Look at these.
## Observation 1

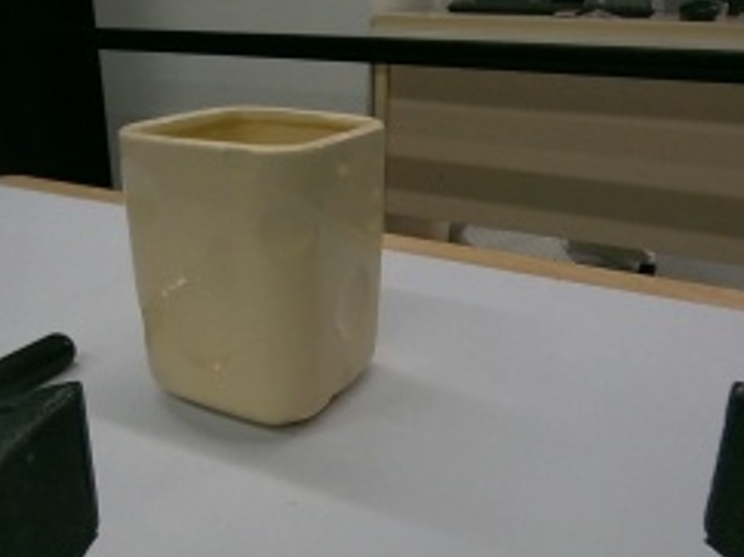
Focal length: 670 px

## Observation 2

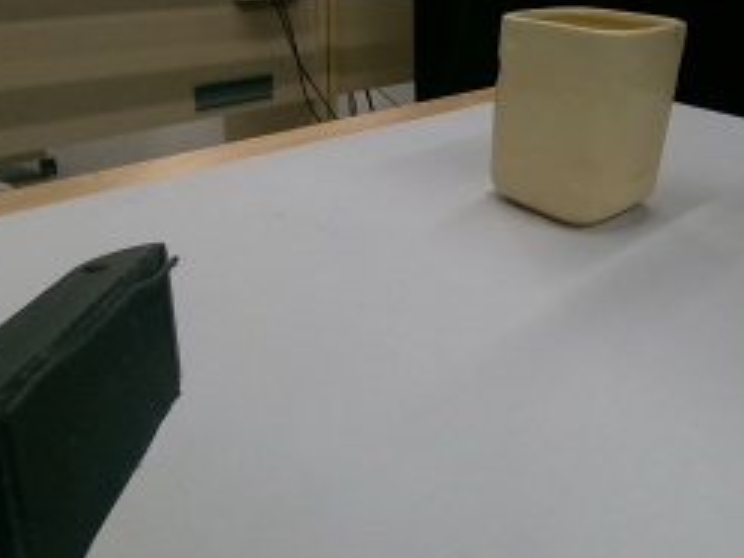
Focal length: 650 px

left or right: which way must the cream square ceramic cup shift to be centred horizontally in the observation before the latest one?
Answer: right
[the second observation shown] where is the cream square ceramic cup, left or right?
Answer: right
